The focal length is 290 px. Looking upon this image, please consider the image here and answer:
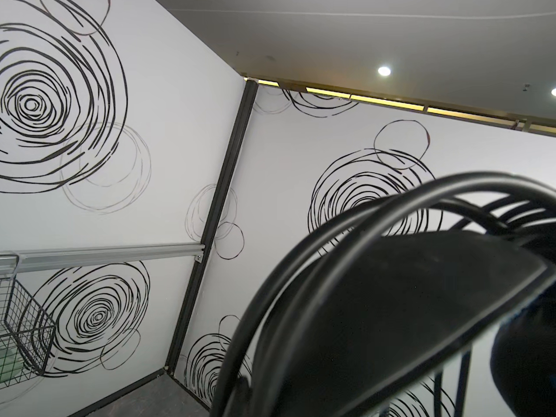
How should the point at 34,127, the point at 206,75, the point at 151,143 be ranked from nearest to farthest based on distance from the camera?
1. the point at 34,127
2. the point at 151,143
3. the point at 206,75

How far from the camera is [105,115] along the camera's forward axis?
22.83 inches

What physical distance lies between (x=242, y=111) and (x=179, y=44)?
286 mm

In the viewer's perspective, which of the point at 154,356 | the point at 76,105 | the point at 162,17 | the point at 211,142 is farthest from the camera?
the point at 154,356

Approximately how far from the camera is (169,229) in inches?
32.48

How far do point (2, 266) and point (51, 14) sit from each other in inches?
15.81

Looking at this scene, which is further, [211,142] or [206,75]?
[211,142]

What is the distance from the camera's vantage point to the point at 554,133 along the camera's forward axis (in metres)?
0.626

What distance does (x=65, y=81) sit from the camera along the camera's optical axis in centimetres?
50.4

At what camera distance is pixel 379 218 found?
0.247ft

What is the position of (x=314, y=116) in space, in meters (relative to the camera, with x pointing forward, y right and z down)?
(0.847, 0.099, -0.239)

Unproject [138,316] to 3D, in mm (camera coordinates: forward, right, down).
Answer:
(822, -410, 298)

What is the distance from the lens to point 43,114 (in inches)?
19.20

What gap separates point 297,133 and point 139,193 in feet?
1.512

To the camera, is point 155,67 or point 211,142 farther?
point 211,142

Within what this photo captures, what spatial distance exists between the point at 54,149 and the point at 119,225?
217 mm

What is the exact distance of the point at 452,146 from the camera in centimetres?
69.6

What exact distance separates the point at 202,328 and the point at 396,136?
80.7cm

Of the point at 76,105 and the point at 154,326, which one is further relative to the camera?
the point at 154,326

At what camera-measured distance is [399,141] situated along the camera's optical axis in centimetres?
74.4

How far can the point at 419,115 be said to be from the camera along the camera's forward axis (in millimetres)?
731

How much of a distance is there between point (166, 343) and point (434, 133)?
0.984 m

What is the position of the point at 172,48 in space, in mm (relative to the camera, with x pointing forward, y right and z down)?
(662, -242, -337)
